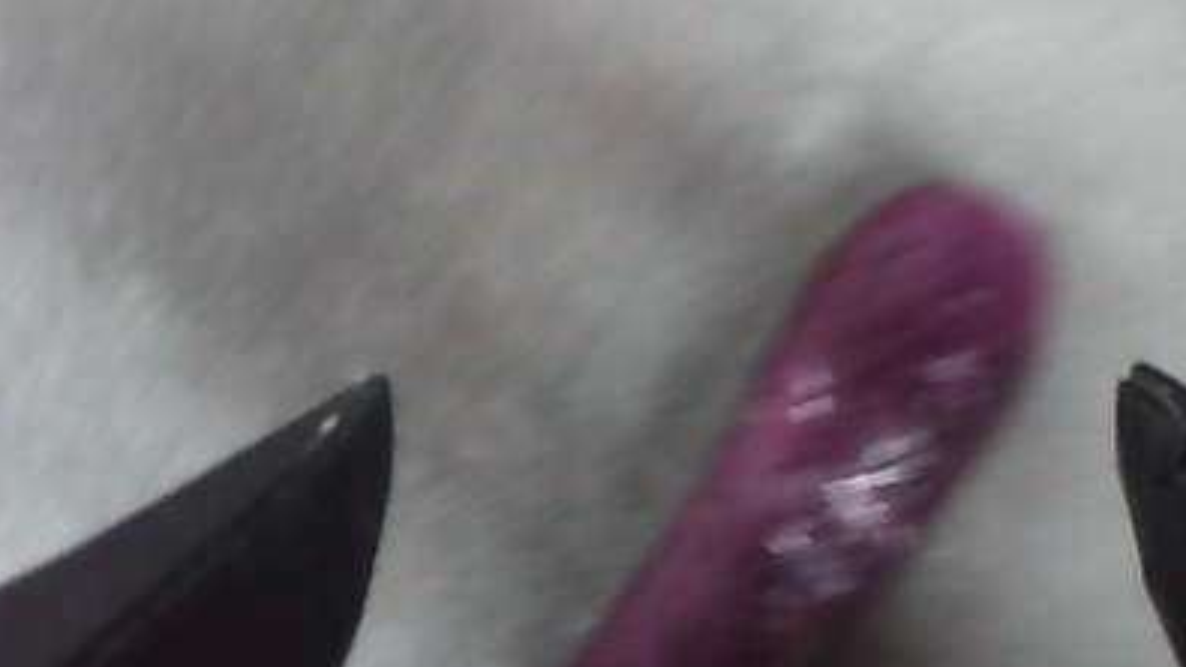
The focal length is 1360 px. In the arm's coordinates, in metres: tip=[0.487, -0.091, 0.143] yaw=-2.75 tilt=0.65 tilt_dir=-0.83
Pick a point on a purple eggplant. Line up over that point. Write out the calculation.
Purple eggplant: at (887, 380)
Where the gripper would land: (899, 442)
Error right in the image ≈ -0.001 m
Error up in the image ≈ 0.010 m
Image right, in the arm's axes = (cos(yaw), sin(yaw)) = (cos(-2.75), sin(-2.75)) = (-0.924, -0.382)
Image up, in the arm's axes = (-sin(yaw), cos(yaw)) = (0.382, -0.924)
Move = error right × image right + error up × image up = -0.001 × (-0.924, -0.382) + 0.010 × (0.382, -0.924) = (0.005, -0.009) m
New position = tip + move = (0.487, -0.091) + (0.005, -0.009) = (0.492, -0.100) m
Length of the move = √(0.005² + (-0.009)²) = 0.010 m
Lined up before the move (within 0.02 m)? 0.010 < 0.02, so yes
